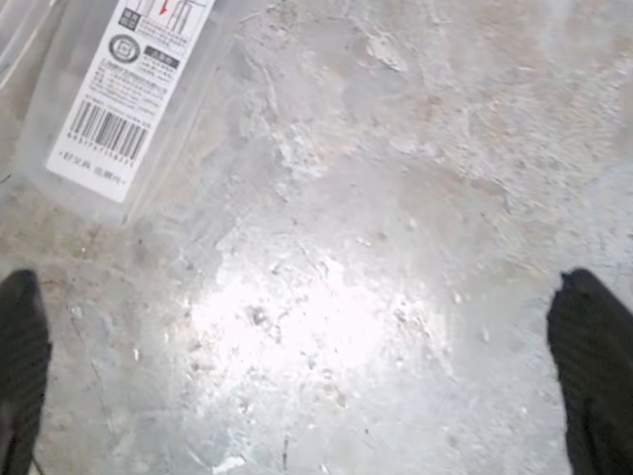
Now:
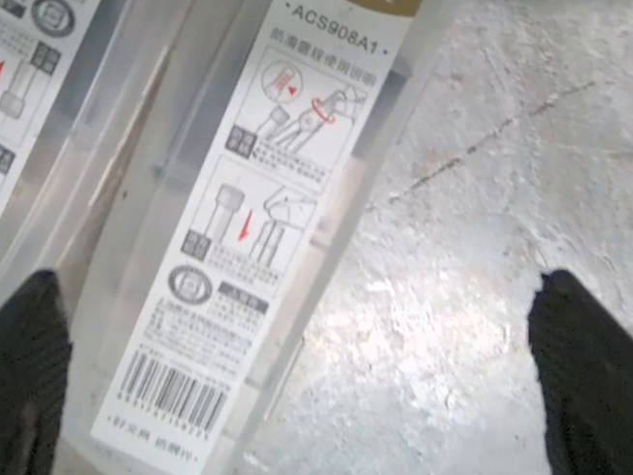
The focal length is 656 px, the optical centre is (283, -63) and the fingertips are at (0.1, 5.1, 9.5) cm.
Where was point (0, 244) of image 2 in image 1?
out of view
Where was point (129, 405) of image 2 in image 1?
[76, 142]
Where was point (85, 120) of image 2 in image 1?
out of view
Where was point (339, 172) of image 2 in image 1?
out of view
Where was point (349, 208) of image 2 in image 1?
out of view
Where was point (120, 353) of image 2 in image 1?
[71, 102]
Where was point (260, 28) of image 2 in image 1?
out of view
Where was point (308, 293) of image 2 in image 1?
[207, 59]
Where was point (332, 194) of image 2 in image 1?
out of view
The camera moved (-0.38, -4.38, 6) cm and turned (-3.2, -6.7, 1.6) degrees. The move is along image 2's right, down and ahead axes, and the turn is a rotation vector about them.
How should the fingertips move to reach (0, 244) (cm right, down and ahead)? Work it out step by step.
Match in image 1: out of view, so can't triangulate
Depth ≈ 13.6 cm
Right of the camera ≈ -5.9 cm
Down from the camera ≈ 6.0 cm
Offset = (right, down, depth) - fingertips = (-5.9, 6.0, 13.6) - (0.1, 5.1, 9.5) = (-6.0, 0.9, 4.1) cm
Between the fingers? no
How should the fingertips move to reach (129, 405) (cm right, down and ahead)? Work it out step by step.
Match in image 1: (76, 142)
Lens distortion: small
Without the rotation = (76, 142) rotated by (3.2, 6.7, -1.6) degrees = (165, 102)
Parallax in y = 102 - 405 = -303 px
Pixels from centre = 102 - (-63) = 165 px
Depth = (focal length * move down - pixels from centre * move ahead) / parallax = (656 * (-4.38) - 165 * 6) / (-303) = (-2873.28 - 990) / (-303) = -3863.28 / (-303) = 12.8 cm
Right of the camera ≈ -3.0 cm
Down from the camera ≈ 8.6 cm
Offset = (right, down, depth) - fingertips = (-3.0, 8.6, 12.8) - (0.1, 5.1, 9.5) = (-3.1, 3.5, 3.3) cm
Between the fingers? no
